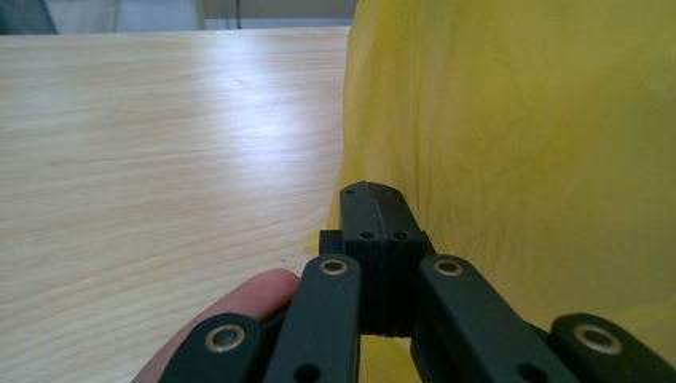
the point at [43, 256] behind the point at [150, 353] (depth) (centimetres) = 2.8
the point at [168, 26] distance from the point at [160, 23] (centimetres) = 8.5
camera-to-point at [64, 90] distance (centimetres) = 29.3
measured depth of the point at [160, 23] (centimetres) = 220.6
